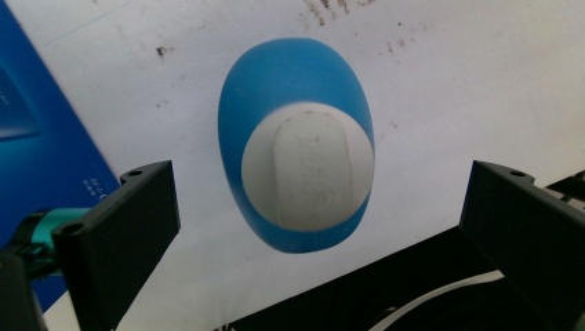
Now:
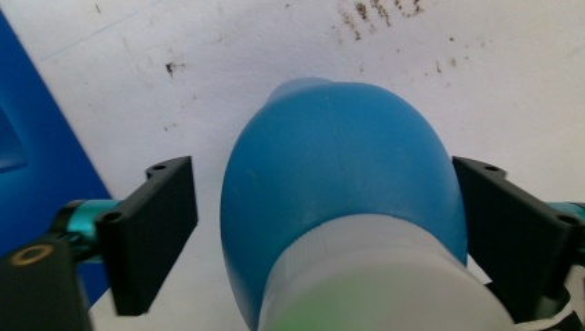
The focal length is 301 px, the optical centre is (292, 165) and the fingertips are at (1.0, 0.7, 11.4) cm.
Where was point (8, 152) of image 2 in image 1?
[19, 124]
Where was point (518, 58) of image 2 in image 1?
[453, 39]
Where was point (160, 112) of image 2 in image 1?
[153, 91]
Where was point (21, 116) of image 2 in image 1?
[30, 94]
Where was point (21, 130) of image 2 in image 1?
[31, 105]
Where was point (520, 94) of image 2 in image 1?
[457, 69]
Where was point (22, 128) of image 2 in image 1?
[32, 104]
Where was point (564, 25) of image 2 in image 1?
[488, 12]
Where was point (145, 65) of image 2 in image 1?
[138, 49]
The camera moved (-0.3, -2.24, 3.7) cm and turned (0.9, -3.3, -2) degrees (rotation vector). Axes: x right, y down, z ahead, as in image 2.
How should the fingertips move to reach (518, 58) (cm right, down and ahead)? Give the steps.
In image 1: (453, 39)
Lens distortion: small
With the camera's turn undone = (453, 39) rotated by (-0.9, 3.3, 2) degrees = (479, 47)
Shift in x = 479 - 518 = -39 px
Pixels from centre = 479 - 292 = 187 px
Depth = (focal length * move right - pixels from centre * move ahead) / shift = (301 * (-0.3) - 187 * 3.7) / (-39) = (-90.3 - 691.9) / (-39) = -782.2 / (-39) = 20.1 cm
Right of the camera ~ 15.3 cm
Down from the camera ~ -7.3 cm
Offset = (right, down, depth) - fingertips = (15.3, -7.3, 20.1) - (1.0, 0.7, 11.4) = (14.3, -8.0, 8.7) cm
Is that point where the fingertips would close? no
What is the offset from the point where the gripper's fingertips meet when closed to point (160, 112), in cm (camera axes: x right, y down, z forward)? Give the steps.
In image 1: (153, 91)
Lens distortion: small
With the camera's turn undone = (153, 91) rotated by (-0.9, 3.3, 2) degrees = (176, 93)
Shift in y = 93 - 112 = -19 px
Pixels from centre = 93 - 165 = -72 px
Depth = (focal length * move down - pixels from centre * move ahead) / shift = (301 * (-2.24) - (-72) * 3.7) / (-19) = (-674.24 - (-266.4)) / (-19) = -407.84 / (-19) = 21.5 cm
Right of the camera = (x - centre x) * depth / focal length = (160 - 292) * 21.5 / 301 = -9.4 cm
Down from the camera = (y - centre y) * depth / focal length = (112 - 165) * 21.5 / 301 = -3.8 cm
Offset = (right, down, depth) - fingertips = (-9.4, -3.8, 21.5) - (1.0, 0.7, 11.4) = (-10.4, -4.5, 10.1) cm
Is that point where the fingertips would close? no
